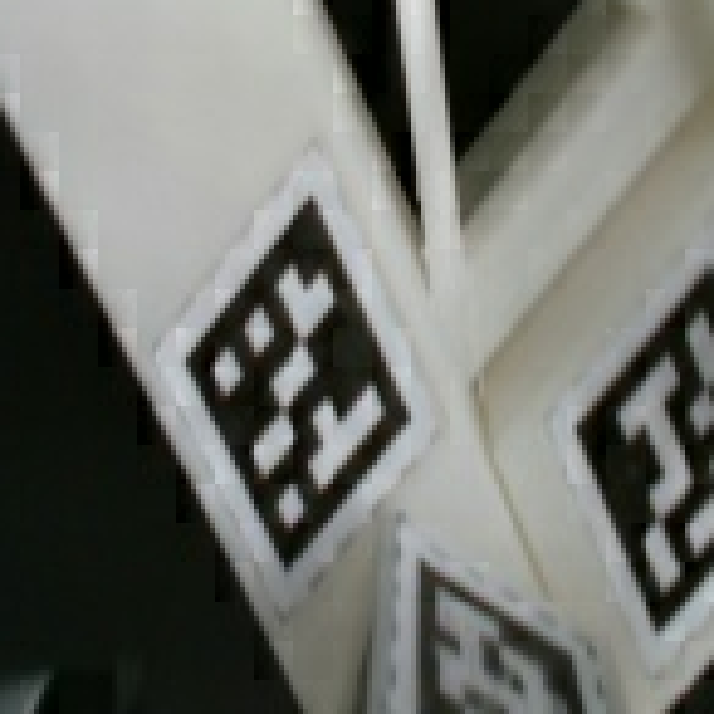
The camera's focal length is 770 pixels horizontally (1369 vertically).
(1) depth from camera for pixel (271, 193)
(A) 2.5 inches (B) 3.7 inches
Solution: B
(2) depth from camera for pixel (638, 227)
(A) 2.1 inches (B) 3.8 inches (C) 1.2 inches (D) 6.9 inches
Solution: B
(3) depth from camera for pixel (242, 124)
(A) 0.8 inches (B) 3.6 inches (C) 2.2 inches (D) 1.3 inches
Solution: B
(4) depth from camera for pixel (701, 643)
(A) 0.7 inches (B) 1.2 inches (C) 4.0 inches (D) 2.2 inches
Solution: C
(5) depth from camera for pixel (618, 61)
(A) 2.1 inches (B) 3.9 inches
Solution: B
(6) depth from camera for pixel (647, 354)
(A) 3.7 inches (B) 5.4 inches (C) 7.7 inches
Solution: A
